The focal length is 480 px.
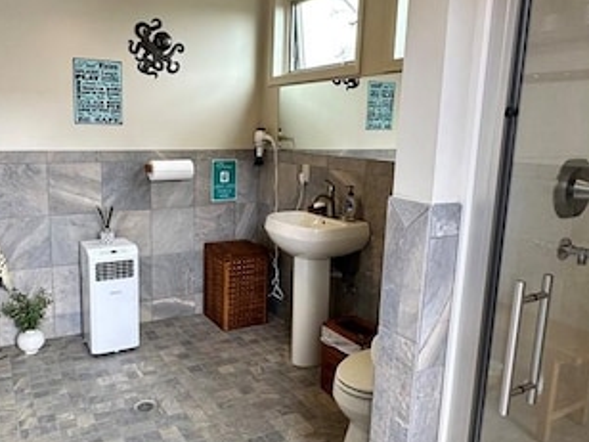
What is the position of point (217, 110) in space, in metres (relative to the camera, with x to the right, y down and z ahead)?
(-0.59, -0.81, 3.47)

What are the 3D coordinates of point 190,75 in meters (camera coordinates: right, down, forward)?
(-0.75, -1.02, 3.30)

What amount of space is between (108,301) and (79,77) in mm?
1418

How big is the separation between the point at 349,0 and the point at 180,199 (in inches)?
66.9

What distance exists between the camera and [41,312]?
290 centimetres

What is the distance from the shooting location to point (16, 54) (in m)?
2.68

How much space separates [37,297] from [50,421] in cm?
98

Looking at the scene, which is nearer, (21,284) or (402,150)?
(402,150)

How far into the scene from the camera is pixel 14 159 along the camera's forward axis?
277cm

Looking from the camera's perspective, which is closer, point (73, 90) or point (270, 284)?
point (73, 90)

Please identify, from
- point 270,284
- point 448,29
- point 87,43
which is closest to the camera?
point 448,29

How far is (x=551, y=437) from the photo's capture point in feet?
5.09

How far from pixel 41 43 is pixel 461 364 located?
282 cm

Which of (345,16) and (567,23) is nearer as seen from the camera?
(567,23)

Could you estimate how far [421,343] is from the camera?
128cm

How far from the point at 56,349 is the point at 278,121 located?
2155mm

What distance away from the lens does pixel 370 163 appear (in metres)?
2.82

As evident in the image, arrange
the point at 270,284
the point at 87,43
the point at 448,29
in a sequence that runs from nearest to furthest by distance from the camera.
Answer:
the point at 448,29, the point at 87,43, the point at 270,284

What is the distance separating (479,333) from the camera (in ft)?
4.32

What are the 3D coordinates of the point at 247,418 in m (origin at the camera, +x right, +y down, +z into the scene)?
(-0.25, 0.97, 2.40)

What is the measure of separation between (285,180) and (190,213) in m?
0.73

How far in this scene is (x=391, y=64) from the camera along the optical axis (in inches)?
104

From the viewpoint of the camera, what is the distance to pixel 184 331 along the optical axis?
3.31m
